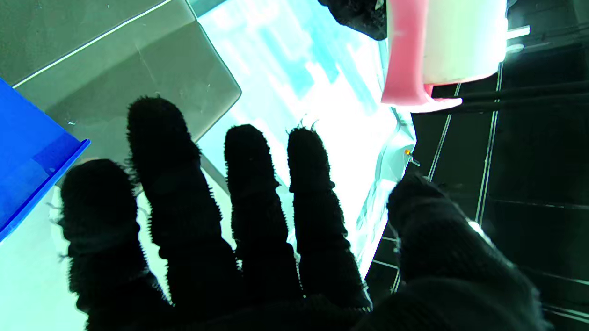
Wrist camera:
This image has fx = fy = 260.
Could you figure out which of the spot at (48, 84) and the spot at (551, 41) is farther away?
The spot at (551, 41).
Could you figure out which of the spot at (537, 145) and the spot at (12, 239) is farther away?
The spot at (537, 145).
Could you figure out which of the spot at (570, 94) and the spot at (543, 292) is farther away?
The spot at (570, 94).
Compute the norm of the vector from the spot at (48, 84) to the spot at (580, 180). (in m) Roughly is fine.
3.5 m.
